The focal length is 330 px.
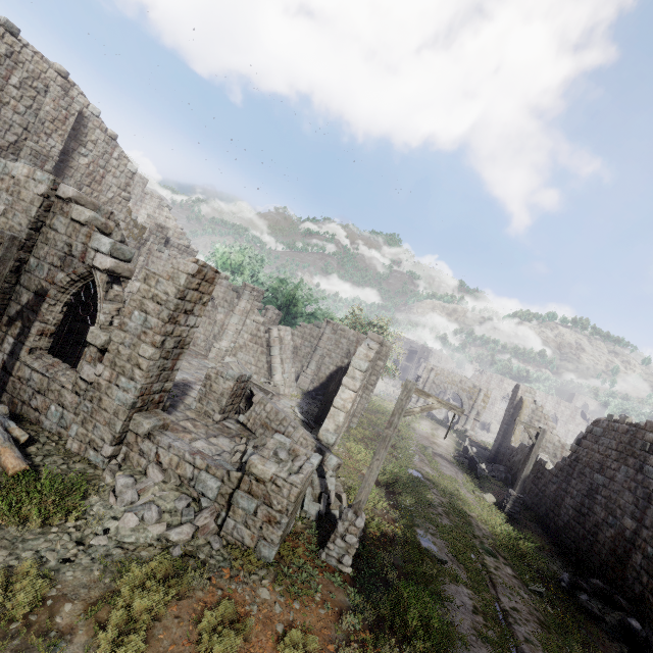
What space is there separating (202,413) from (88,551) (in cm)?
738

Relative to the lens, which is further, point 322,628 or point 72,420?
point 72,420

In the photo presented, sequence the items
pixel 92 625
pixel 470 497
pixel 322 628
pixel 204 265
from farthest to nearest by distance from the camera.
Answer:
pixel 470 497
pixel 204 265
pixel 322 628
pixel 92 625

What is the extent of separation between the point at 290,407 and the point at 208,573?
43.3 ft

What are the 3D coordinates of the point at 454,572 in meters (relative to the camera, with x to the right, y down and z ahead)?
(3.69, 7.10, 9.41)

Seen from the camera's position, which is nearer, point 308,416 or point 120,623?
point 120,623

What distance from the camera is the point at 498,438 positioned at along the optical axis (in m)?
28.2

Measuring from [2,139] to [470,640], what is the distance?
26.1 metres

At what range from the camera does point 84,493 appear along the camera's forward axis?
7.08 m

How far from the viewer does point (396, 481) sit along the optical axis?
14.9 meters

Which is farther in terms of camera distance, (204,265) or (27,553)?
(204,265)

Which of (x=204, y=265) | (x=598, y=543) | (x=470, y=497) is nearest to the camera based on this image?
(x=204, y=265)

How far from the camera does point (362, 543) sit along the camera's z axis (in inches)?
360

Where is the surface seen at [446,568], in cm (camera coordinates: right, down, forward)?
(349, 706, 951)

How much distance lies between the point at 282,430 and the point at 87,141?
20.3 metres

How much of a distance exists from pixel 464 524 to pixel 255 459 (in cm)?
1014

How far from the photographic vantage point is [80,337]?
40.8 ft

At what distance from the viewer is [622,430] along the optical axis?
1460 centimetres

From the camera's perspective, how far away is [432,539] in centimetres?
1088

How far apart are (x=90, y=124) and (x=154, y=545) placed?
895 inches

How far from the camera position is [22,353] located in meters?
9.36

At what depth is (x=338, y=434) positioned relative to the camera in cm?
1407

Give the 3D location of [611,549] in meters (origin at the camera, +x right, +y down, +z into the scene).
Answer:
(11.04, 8.63, 12.64)
